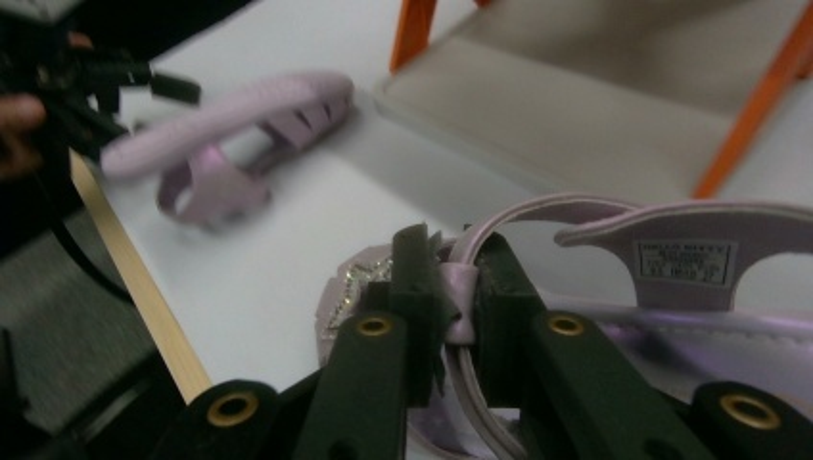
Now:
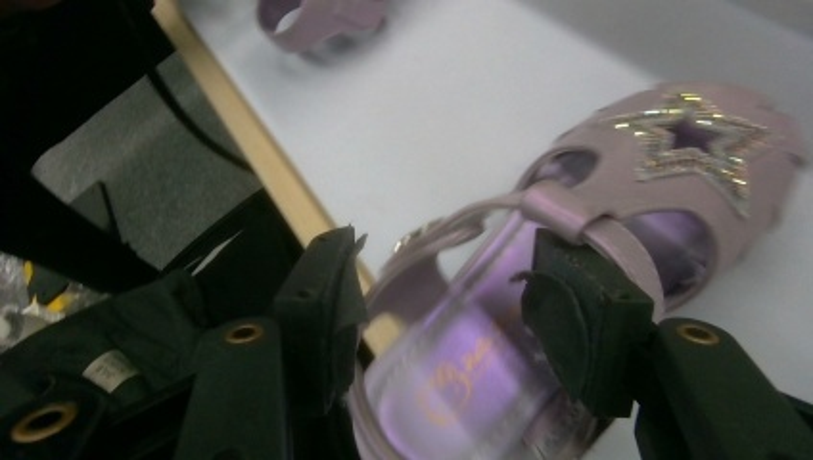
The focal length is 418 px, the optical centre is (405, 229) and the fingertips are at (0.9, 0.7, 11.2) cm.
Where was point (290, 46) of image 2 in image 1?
[186, 219]
